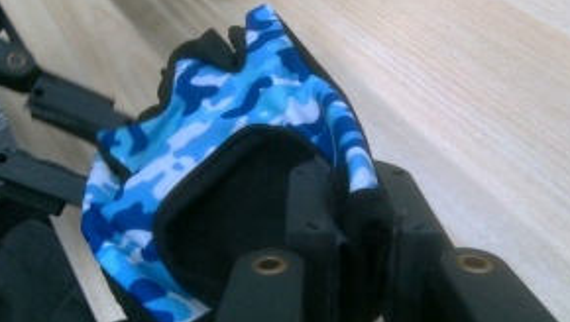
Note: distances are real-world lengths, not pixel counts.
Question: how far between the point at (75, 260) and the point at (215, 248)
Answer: 100 mm

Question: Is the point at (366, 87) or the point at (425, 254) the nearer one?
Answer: the point at (425, 254)

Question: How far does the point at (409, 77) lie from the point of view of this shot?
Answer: 160 mm

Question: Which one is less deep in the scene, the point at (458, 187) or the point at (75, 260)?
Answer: the point at (458, 187)

